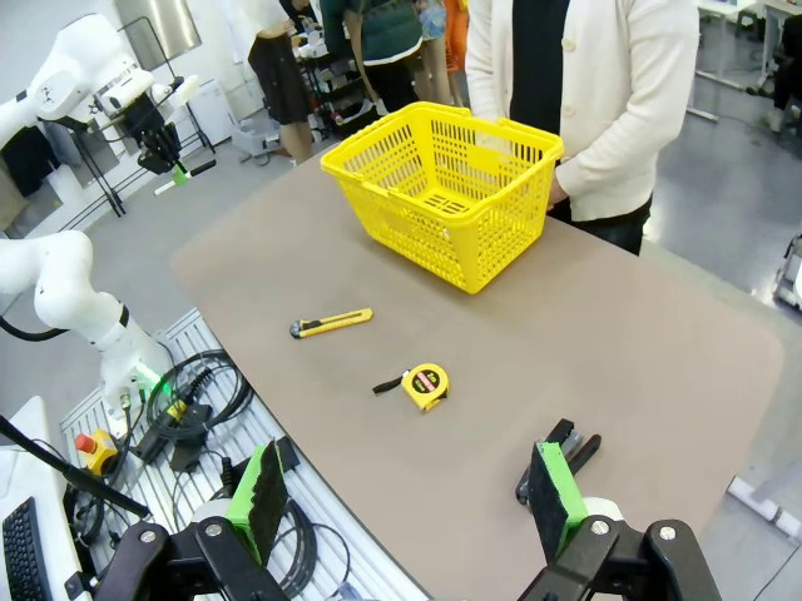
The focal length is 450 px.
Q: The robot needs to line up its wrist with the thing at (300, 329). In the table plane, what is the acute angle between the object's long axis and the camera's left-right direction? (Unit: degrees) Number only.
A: 3
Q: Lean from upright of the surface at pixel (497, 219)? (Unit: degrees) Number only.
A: 11
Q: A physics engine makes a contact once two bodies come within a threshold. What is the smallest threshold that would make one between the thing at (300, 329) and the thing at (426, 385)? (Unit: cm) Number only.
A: 13.2
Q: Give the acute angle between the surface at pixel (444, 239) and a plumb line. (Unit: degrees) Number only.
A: 7
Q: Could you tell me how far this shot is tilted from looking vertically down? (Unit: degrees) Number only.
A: 44
